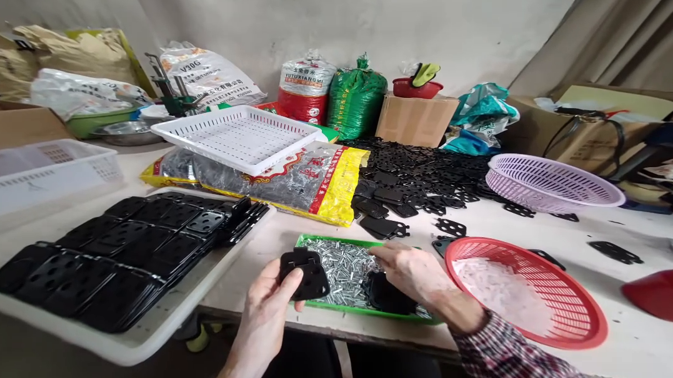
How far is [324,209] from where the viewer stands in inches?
18.55

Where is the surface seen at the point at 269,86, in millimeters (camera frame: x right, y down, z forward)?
(-437, -891, 1192)

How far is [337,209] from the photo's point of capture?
1.557ft

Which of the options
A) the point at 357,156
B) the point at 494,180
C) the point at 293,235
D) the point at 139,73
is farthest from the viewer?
the point at 139,73

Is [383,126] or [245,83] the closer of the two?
[383,126]

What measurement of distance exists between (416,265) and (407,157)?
651 millimetres

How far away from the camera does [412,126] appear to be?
2.987ft

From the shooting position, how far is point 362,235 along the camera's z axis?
474 mm

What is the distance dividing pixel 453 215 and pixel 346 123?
0.764 meters

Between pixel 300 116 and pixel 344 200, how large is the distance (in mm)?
840

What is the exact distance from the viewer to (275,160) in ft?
1.698

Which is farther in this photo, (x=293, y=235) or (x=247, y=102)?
(x=247, y=102)

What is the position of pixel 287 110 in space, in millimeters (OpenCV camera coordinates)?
(-278, -587, 1051)

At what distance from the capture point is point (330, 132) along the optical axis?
1.046 m

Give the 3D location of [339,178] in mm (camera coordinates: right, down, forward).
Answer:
(6, -37, 518)

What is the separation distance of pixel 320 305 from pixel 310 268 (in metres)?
0.092

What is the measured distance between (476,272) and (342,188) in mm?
344

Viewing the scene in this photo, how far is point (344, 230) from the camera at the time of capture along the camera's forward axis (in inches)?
19.15

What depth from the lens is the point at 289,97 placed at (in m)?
1.039

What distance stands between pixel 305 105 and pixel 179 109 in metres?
0.601

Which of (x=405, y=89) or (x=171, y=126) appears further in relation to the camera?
(x=405, y=89)

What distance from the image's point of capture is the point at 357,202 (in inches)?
22.53

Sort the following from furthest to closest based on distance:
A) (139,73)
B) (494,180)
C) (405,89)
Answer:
(139,73), (405,89), (494,180)
